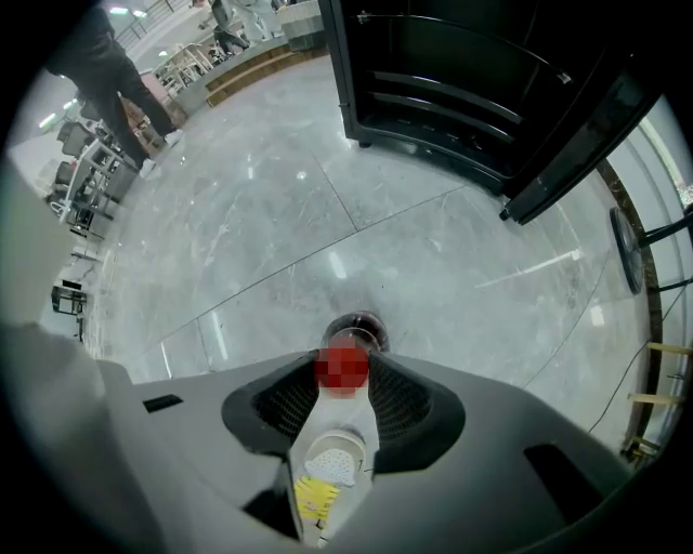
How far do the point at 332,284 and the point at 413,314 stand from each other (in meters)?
0.134

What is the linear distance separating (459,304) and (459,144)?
29.7 centimetres

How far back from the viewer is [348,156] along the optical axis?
32.3 cm

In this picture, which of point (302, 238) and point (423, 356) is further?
point (302, 238)

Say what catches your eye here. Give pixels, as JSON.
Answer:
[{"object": "soda bottle", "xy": [354, 326]}]

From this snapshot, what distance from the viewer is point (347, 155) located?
325 millimetres

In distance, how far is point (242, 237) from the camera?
1.026 feet

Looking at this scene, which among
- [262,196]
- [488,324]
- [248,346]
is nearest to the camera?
[488,324]

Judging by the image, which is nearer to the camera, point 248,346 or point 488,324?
point 488,324

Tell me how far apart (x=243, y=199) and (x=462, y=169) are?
49.0 cm

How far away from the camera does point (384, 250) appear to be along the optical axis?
0.855ft

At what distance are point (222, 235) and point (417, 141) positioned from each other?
0.459 m

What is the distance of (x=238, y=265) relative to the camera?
29.8 centimetres

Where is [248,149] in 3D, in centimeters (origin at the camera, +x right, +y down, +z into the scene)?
(-31.3, -39.9, 40.0)

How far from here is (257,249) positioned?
29.9 centimetres

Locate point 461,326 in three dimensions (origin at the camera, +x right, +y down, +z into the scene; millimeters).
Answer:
(179, 81, 216)

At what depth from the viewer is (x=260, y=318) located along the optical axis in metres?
0.266

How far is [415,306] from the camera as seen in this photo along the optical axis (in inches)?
9.22
